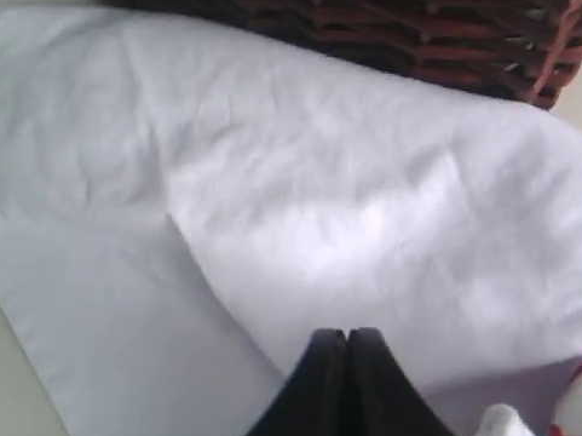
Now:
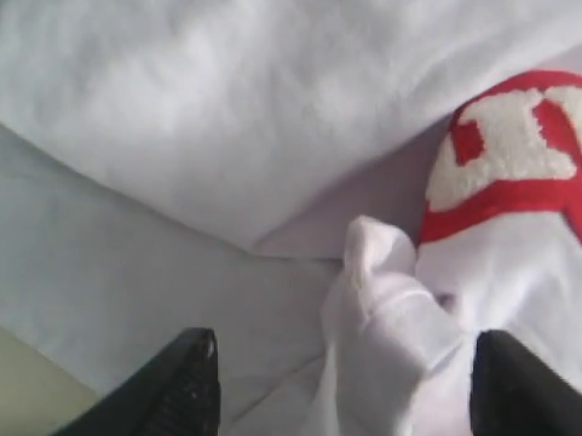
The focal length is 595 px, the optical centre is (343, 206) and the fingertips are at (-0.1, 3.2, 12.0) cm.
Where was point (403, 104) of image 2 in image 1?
[551, 327]
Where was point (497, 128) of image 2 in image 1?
out of view
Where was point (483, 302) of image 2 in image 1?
out of view
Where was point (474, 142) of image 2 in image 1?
out of view
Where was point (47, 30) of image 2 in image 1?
[250, 165]
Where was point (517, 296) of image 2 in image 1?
out of view
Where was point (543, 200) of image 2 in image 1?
out of view
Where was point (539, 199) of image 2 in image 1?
out of view
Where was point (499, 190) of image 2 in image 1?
out of view
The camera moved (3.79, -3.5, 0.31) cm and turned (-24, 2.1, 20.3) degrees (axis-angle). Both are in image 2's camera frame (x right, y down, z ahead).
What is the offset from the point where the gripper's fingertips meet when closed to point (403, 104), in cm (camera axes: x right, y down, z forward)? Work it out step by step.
Same point in image 1: (551, 327)
Lens distortion: small
Corrected for the turn = (551, 327) rotated by (24, -2.1, -20.3) degrees = (517, 1)
Disparity in x = 517 - 403 = 114 px
Pixels from centre = 517 - 343 = 174 px
Depth = (focal length * move right - pixels from centre * move ahead) / disparity = (595 * 3.79 - 174 * 0.31) / 114 = (2255.05 - 53.94) / 114 = 2201.11 / 114 = 19.3 cm
Right of the camera = (x - centre x) * depth / focal length = (403 - 343) * 19.3 / 595 = 1.9 cm
Down from the camera = (y - centre y) * depth / focal length = (104 - 206) * 19.3 / 595 = -3.3 cm
Offset = (right, down, depth) - fingertips = (1.9, -3.3, 19.3) - (-0.1, 3.2, 12.0) = (2.0, -6.5, 7.3) cm
If I closed now, would that point be between the fingertips? no
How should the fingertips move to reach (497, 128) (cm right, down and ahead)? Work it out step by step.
Same point in image 1: out of view, so can't triangulate
Depth by eye ~ 18.6 cm
Right of the camera = (x - centre x) * depth / focal length = (497 - 343) * 18.6 / 595 = 4.8 cm
Down from the camera = (y - centre y) * depth / focal length = (128 - 206) * 18.6 / 595 = -2.4 cm
Offset = (right, down, depth) - fingertips = (4.8, -2.4, 18.6) - (-0.1, 3.2, 12.0) = (4.9, -5.6, 6.6) cm
If I closed now, would that point be between the fingertips? no
